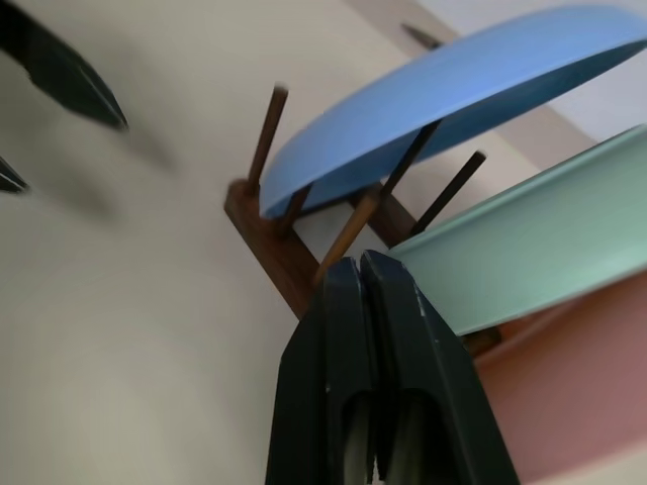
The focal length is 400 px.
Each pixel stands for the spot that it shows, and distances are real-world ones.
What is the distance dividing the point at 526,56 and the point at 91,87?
0.18 meters

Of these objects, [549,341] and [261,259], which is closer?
[549,341]

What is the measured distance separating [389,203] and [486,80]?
17.9cm

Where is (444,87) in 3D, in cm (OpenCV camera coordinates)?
(3.8, -4.6, 11.8)

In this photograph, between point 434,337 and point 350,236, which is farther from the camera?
point 350,236

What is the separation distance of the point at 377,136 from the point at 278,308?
0.15 meters

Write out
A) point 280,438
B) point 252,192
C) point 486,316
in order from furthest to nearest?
point 252,192 > point 486,316 > point 280,438

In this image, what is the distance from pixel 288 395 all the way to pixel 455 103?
0.309ft

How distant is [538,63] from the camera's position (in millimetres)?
116

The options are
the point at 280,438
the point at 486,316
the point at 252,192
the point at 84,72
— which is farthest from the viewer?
the point at 252,192

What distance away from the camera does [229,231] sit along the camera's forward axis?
263mm

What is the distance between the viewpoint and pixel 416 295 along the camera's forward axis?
0.239 feet

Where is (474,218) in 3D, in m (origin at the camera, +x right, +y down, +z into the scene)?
(0.048, -0.007, 0.122)

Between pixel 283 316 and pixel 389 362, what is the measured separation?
18.3 centimetres

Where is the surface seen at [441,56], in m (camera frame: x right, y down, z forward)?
(0.039, -0.059, 0.126)

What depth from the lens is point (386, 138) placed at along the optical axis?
119mm

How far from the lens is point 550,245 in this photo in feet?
0.36

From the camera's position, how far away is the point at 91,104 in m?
0.18

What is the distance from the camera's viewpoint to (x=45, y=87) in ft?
0.61

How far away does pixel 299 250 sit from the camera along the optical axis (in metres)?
0.25

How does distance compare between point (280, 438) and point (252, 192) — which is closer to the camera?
point (280, 438)

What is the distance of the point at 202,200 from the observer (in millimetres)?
268
